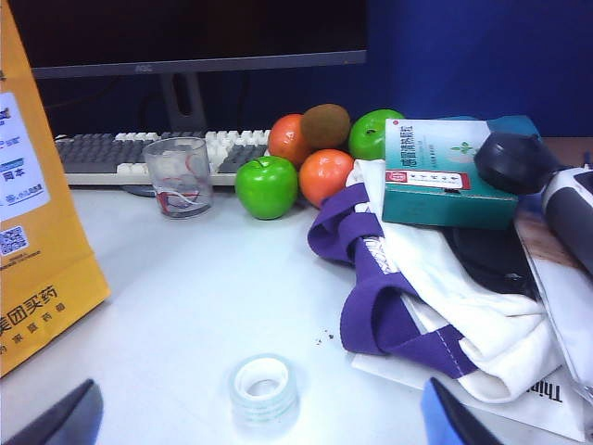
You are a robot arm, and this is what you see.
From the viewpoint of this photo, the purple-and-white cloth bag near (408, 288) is 30.1 centimetres away.
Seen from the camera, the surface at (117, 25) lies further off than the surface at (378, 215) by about 18.0 centimetres.
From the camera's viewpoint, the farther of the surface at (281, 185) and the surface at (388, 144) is the surface at (281, 185).
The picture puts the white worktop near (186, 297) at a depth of 40.4 centimetres.
